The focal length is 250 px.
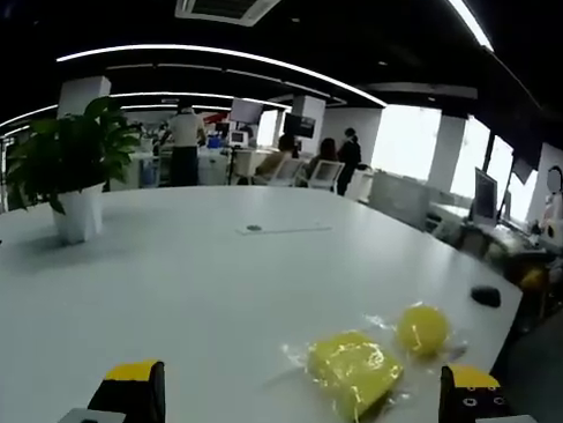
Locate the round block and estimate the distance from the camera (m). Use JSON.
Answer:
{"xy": [423, 328], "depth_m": 0.260}

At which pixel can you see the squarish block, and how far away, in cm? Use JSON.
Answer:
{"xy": [354, 372], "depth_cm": 18.7}

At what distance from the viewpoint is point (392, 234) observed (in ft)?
2.57

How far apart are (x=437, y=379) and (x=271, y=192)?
3.300ft

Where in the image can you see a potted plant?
(77,170)

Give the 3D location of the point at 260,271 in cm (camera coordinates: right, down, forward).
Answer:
(-4.0, 10.8, 43.6)

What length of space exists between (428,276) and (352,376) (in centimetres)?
42.6

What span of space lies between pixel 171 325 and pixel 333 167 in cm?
306.2

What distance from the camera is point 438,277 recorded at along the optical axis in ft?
1.62

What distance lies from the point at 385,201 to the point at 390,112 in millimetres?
4690

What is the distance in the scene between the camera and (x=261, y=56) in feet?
12.00

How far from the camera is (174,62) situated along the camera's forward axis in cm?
405.4

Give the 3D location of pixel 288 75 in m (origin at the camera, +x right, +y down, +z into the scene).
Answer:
(0.104, -3.215, 5.111)

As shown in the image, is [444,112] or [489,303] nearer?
[489,303]

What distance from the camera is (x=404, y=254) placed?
2.000 feet

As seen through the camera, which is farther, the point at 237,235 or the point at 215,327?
the point at 237,235

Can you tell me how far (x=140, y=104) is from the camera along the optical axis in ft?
18.75

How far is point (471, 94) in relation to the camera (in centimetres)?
284.0

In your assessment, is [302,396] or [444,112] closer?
[302,396]

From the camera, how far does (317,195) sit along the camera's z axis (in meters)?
1.21

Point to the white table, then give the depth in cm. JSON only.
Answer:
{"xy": [187, 297], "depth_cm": 32.8}
